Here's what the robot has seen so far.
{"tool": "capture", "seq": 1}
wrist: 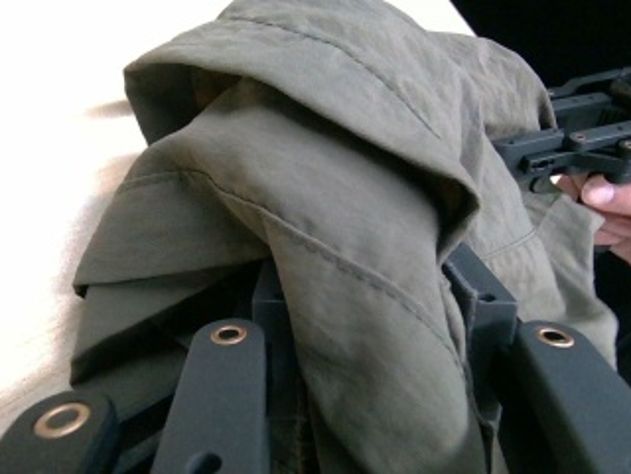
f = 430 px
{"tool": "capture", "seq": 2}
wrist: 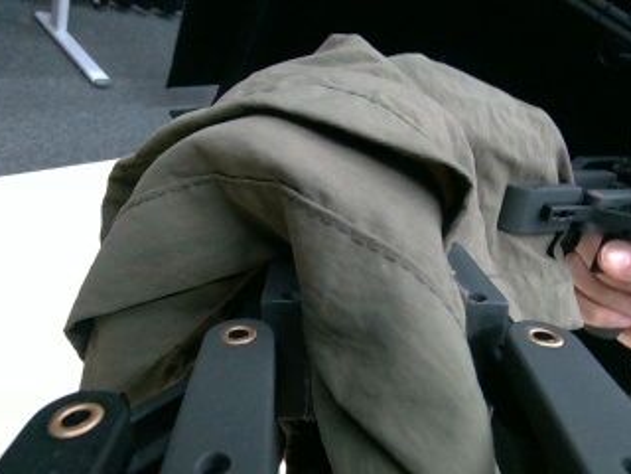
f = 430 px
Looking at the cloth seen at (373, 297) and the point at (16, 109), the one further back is the point at (16, 109).
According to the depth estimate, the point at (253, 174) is 8.2 cm from the camera.
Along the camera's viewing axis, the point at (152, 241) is 8.7 cm out.
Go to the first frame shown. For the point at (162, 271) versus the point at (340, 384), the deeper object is the point at (162, 271).
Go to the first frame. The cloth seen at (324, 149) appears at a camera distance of 8.3 cm.
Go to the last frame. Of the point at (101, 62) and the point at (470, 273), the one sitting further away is the point at (101, 62).
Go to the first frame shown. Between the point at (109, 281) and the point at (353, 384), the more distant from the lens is the point at (109, 281).
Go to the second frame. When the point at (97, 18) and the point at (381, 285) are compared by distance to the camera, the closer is the point at (381, 285).
